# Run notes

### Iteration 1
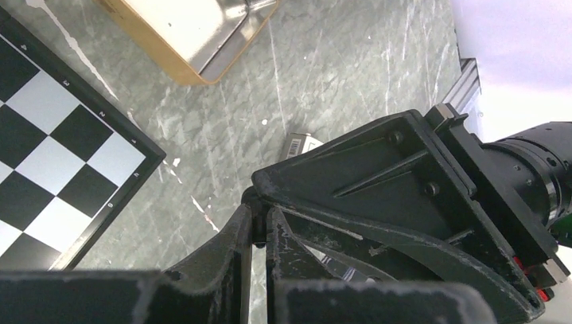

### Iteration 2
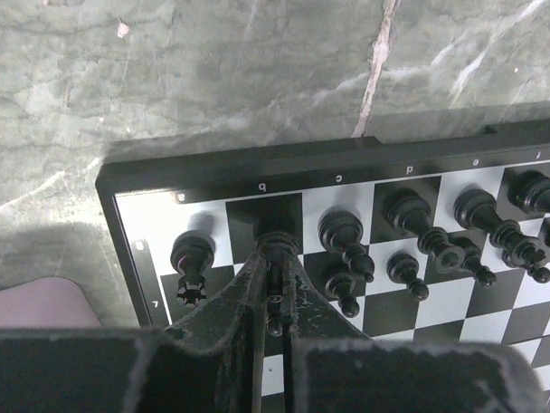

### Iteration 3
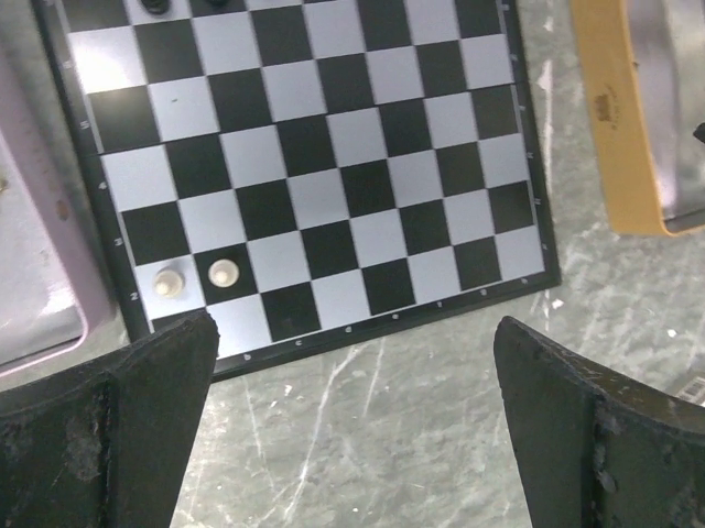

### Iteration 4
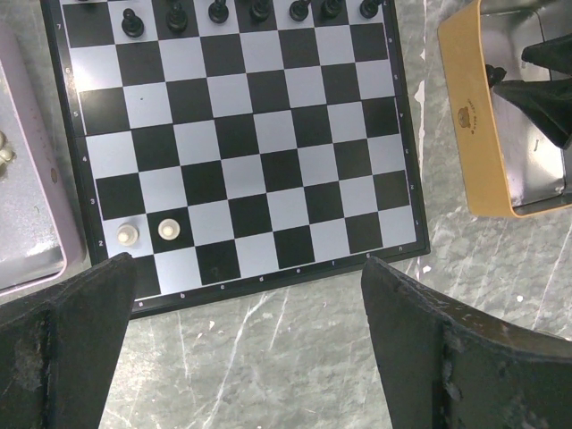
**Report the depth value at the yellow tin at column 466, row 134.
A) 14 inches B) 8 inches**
A) 14 inches

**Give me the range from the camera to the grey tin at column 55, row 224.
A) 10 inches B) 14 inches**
A) 10 inches

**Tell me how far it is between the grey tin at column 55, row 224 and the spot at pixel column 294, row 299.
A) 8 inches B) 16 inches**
A) 8 inches

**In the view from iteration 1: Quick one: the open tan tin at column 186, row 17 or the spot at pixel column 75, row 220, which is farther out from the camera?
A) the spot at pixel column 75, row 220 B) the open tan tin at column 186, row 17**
B) the open tan tin at column 186, row 17

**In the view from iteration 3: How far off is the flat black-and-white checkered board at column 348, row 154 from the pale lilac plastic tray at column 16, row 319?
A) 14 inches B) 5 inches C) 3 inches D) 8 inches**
D) 8 inches

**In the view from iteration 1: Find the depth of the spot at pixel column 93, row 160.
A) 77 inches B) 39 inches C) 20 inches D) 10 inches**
D) 10 inches

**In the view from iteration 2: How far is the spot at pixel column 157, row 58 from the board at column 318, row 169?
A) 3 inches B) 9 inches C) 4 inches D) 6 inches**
A) 3 inches

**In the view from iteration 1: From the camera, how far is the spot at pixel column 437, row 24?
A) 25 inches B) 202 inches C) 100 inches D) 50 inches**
A) 25 inches

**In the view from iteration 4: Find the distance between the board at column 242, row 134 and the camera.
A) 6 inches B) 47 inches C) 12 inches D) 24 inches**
C) 12 inches

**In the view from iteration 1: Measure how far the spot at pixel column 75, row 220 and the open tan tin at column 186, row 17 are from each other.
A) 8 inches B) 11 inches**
A) 8 inches

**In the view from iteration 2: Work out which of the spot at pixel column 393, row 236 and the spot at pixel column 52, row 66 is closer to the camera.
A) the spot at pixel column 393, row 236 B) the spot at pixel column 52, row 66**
B) the spot at pixel column 52, row 66

